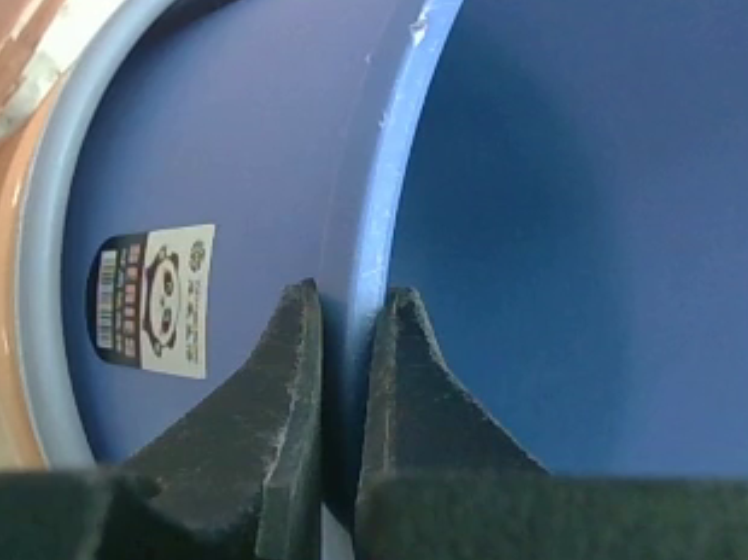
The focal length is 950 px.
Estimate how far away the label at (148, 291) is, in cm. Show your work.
Physical span ≈ 2.9 cm
Opposite edges: (144, 367), (152, 232)
Span in pixels = √((152 − 144)² + (367 − 232)²) = 135 px
Depth = focal length × physical span / span in pixels = 950 × 2.9 / 135 = 20.4 cm
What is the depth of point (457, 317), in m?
0.34
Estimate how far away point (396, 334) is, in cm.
12.0
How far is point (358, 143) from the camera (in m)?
0.14
